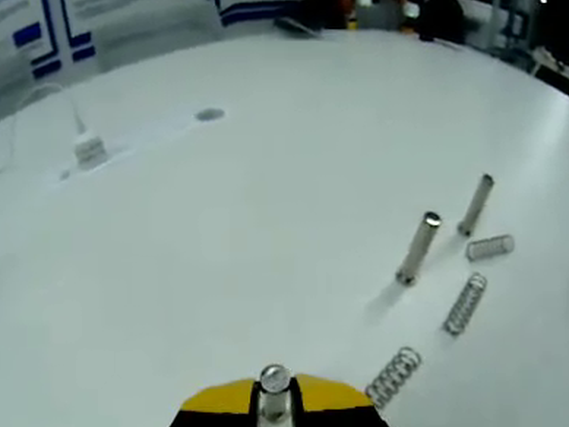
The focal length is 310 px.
distant one of pixel column 19, row 125, pixel column 66, row 256	Pixel column 19, row 125.
distant one of pixel column 304, row 212, pixel column 310, row 300	Pixel column 304, row 212.
distant one of pixel column 43, row 54, pixel column 185, row 187	Pixel column 43, row 54.
pixel column 50, row 18 camera depth	113.0 cm.
